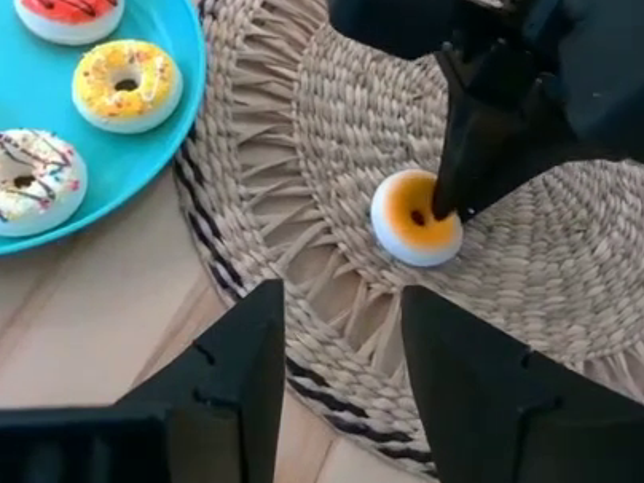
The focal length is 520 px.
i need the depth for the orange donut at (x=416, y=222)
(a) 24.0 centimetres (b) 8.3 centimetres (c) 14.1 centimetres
(a) 24.0 centimetres
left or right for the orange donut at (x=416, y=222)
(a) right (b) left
(a) right
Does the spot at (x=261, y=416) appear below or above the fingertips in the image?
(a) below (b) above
(a) below
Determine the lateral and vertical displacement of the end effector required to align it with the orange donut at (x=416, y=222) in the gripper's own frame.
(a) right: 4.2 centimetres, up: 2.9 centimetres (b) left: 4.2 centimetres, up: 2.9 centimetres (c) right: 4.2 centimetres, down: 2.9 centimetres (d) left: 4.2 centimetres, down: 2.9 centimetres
(c) right: 4.2 centimetres, down: 2.9 centimetres
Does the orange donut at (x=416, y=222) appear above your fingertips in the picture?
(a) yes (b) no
(a) yes
